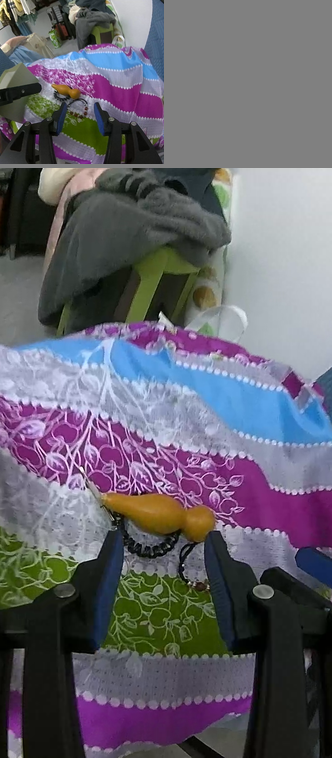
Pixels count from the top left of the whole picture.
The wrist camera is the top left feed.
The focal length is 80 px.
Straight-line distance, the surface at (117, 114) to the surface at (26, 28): 105 in.
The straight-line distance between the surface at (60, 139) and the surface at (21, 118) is 6 in.
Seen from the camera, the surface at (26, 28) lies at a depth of 55 in.
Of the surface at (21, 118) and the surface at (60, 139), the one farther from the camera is the surface at (21, 118).
